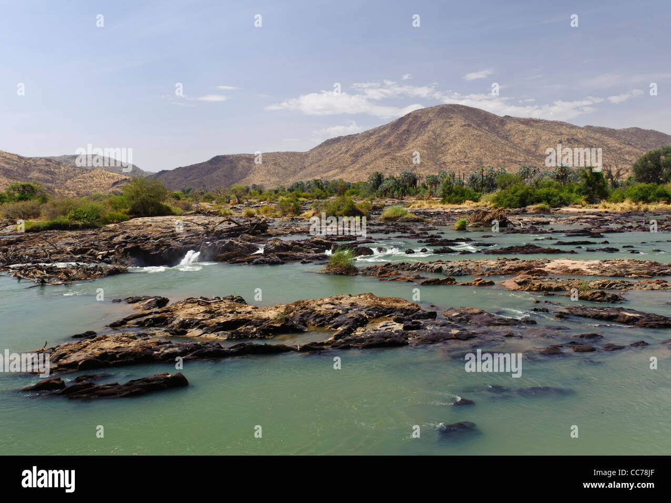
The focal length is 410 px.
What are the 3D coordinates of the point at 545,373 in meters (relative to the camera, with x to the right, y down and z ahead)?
(4.59, 2.66, 8.89)

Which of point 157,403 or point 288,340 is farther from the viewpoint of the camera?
point 288,340

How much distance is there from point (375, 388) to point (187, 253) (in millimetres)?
21007

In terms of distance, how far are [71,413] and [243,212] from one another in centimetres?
5341

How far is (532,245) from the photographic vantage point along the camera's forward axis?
2728 cm

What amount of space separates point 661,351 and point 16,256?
32.4 m

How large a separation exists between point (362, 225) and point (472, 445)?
39692 millimetres

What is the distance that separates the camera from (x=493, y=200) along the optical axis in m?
67.2

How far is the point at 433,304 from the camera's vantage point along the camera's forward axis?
48.3 feet

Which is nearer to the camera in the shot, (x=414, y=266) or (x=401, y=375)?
(x=401, y=375)

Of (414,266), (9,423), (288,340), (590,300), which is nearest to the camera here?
(9,423)

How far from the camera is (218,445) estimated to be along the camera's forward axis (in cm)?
670

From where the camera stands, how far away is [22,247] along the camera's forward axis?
28.5 m

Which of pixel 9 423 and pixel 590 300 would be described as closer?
pixel 9 423

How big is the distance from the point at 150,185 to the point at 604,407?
47.8 meters

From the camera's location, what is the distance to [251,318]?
1229 centimetres

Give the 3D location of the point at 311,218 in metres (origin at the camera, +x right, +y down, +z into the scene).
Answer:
(-3.19, -4.37, 54.02)

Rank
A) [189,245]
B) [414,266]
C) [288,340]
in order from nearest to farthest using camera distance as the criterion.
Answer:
[288,340], [414,266], [189,245]

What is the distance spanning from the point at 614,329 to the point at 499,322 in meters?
3.09

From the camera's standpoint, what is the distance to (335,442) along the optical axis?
6683mm

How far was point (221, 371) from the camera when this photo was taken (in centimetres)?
946

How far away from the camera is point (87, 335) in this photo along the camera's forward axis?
11573 millimetres

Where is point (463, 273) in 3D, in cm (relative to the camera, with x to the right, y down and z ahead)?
(629, 109, 2004)
